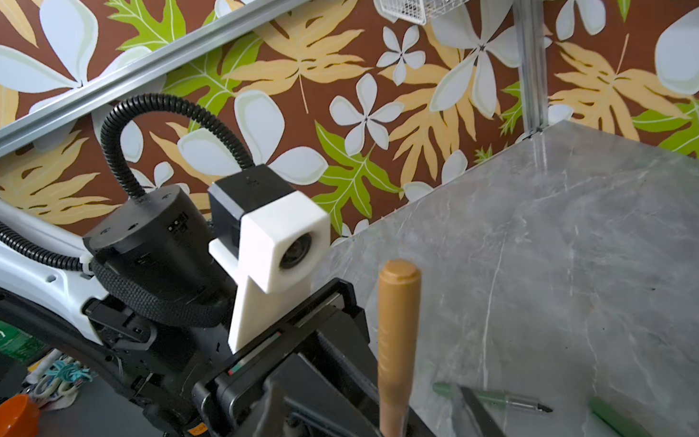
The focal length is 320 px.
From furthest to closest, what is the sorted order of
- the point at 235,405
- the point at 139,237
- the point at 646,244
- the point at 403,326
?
the point at 646,244 → the point at 139,237 → the point at 235,405 → the point at 403,326

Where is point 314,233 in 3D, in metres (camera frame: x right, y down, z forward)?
(-0.014, 0.006, 0.135)

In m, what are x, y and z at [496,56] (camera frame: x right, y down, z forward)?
(0.308, -0.316, 0.661)

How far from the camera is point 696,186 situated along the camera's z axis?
1.400 feet

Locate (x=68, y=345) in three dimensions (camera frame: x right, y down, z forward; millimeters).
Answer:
(-290, 123, 346)

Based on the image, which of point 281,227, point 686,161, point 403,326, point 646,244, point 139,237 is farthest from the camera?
point 686,161

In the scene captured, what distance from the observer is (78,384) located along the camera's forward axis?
2.125 feet

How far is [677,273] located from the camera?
0.36m

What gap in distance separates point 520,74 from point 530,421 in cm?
64.5

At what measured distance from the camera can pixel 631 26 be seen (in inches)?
18.67

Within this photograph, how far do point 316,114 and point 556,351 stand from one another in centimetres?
51.1

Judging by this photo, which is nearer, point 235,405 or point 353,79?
point 235,405

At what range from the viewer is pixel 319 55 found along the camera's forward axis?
57.1 cm

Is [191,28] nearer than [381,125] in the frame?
Yes

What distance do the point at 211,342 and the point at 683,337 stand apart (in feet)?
1.45

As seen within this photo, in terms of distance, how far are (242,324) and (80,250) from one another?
0.691 ft

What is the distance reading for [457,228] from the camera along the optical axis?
0.56 m

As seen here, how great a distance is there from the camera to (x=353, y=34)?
1.876 feet

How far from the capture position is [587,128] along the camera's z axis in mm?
624

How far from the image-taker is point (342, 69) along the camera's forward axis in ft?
1.94

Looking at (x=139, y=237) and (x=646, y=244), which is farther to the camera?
(x=646, y=244)

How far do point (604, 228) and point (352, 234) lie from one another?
47.4 cm
